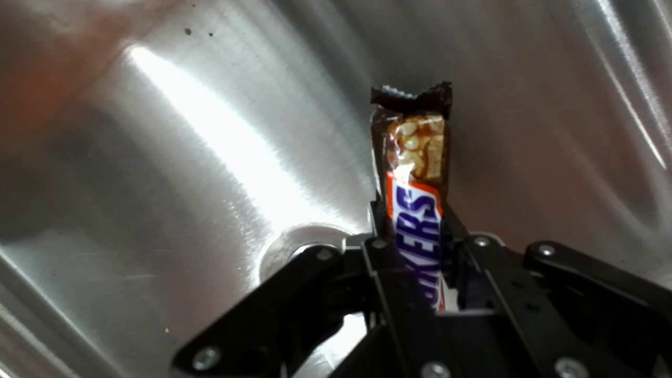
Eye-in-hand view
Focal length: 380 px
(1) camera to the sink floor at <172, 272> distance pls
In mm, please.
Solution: 221 millimetres.
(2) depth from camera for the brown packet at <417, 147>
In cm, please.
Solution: 13.8 centimetres.
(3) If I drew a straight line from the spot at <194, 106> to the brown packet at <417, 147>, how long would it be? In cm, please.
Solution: 11.2 centimetres.
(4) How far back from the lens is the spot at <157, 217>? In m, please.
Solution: 0.209 metres.
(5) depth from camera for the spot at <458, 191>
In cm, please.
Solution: 18.6 centimetres.
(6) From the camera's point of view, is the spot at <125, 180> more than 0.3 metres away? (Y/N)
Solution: N.
